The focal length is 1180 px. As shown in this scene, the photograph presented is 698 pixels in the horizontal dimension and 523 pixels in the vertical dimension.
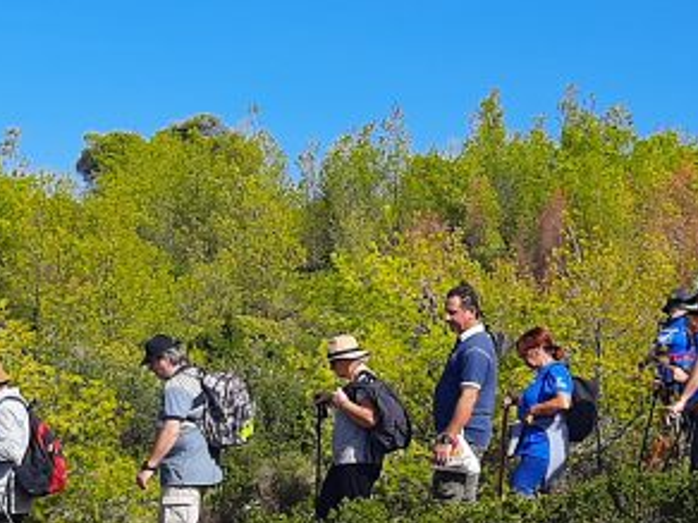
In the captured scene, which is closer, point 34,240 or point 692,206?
point 34,240

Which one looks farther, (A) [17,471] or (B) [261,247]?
(B) [261,247]

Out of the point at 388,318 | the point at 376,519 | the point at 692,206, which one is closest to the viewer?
the point at 376,519

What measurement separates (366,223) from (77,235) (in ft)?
49.8

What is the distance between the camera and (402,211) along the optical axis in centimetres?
3271

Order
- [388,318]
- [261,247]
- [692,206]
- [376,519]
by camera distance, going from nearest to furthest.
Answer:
[376,519] < [388,318] < [261,247] < [692,206]

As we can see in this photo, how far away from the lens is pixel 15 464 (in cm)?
674

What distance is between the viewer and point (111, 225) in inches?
734

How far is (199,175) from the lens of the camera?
28.2 meters

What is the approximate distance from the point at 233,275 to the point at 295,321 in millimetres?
2677

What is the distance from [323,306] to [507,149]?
17456mm

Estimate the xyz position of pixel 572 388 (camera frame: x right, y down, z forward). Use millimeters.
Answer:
(1302, 738, 6793)

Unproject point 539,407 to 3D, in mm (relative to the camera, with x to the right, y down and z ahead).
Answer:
(1066, 817, 6542)

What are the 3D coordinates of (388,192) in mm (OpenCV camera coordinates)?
(1190, -2011, 34823)

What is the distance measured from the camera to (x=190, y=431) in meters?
6.64

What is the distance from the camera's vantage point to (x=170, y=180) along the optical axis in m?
30.0

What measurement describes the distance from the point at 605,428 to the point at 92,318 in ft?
21.7

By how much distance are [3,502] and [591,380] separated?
426cm

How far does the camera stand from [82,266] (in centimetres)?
1552

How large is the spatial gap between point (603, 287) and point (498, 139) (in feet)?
85.0

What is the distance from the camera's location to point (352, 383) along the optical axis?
6.28 metres

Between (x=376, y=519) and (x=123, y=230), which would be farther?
(x=123, y=230)

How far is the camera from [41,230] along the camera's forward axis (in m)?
15.8
